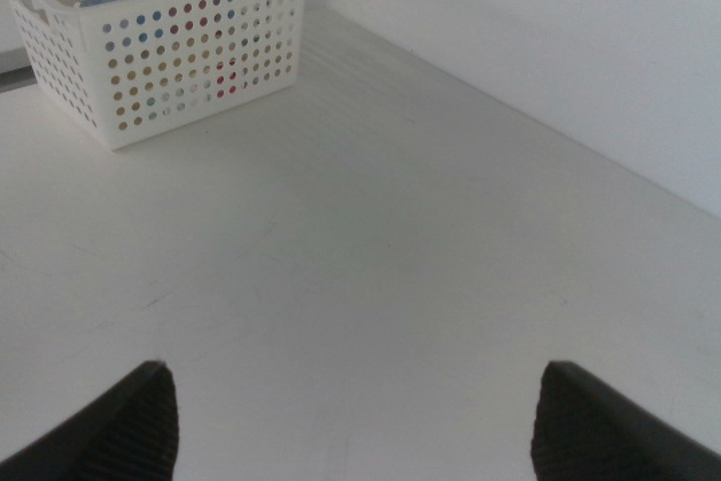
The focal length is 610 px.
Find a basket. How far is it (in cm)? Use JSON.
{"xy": [148, 63], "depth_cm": 55.1}
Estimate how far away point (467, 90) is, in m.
0.717
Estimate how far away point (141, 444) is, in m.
0.098
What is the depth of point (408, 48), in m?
0.785
